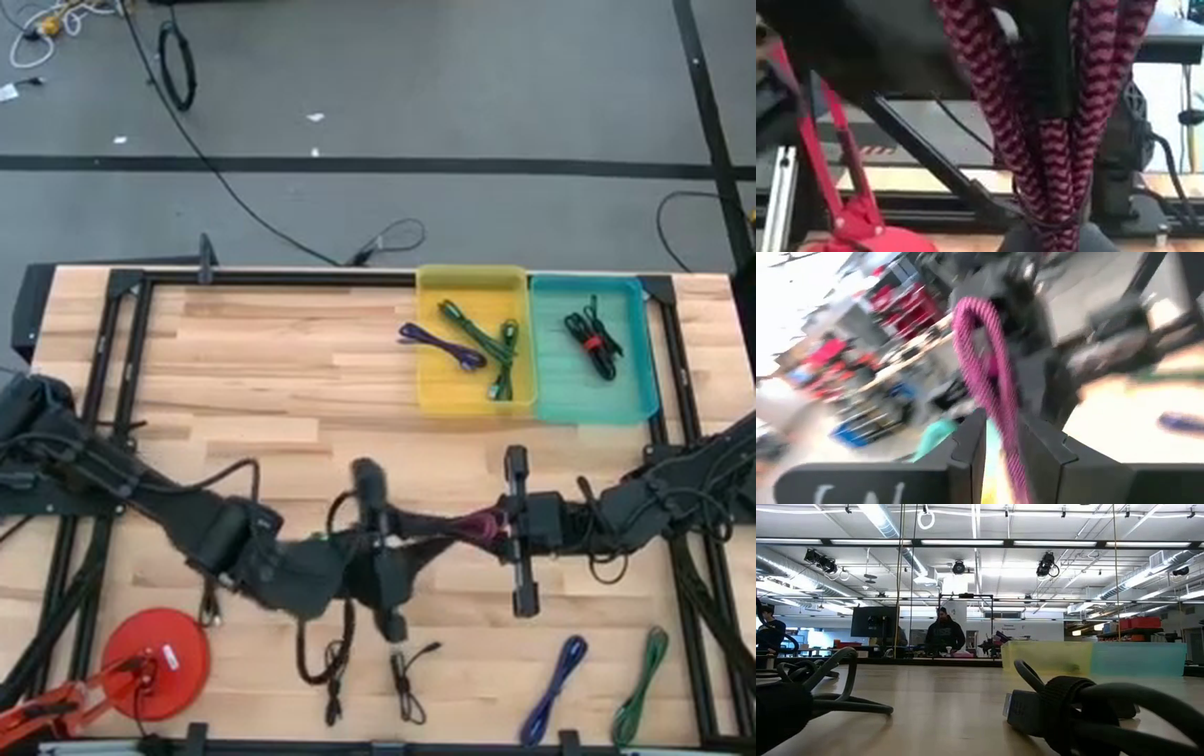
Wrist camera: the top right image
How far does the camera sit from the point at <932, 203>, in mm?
The range from the camera to the point at <932, 203> is 687 millimeters.

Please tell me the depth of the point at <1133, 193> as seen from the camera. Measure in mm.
From the viewpoint of this photo, the point at <1133, 193> is 682 millimeters away.

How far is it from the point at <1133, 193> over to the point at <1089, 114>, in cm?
The actual distance between the point at <1133, 193> and the point at <1089, 114> is close to 62.5 centimeters.

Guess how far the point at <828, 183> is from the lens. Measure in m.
The point at <828, 183> sits 0.526 meters from the camera.

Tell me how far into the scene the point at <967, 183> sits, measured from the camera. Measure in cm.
Looking through the camera, the point at <967, 183> is about 63.7 centimeters away.

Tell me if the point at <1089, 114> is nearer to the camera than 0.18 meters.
Yes.

